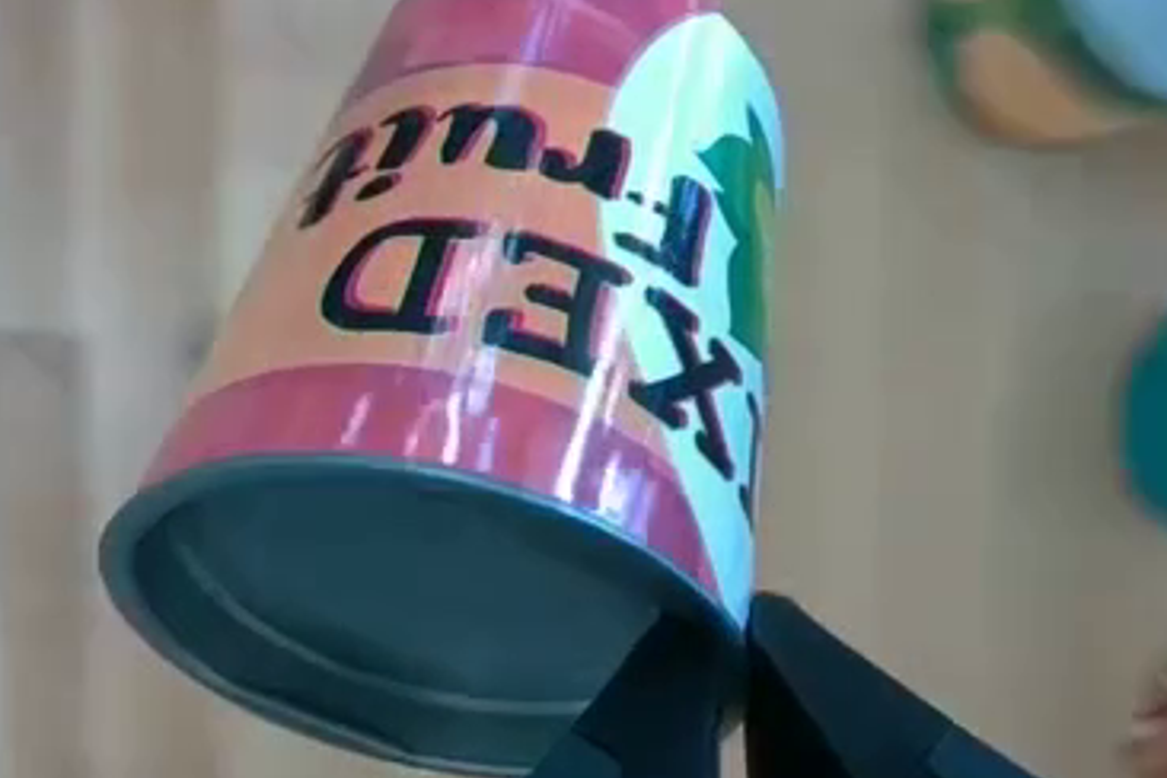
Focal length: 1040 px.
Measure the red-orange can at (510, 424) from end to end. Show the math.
Actual span ≈ 10.2 cm
Edge pixels: (337, 742), (730, 22)
Span in pixels = √((730 − 337)² + (742 − 22)²) = 820 px
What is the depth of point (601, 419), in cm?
9.2
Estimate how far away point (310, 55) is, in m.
0.346
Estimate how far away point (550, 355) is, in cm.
9.3
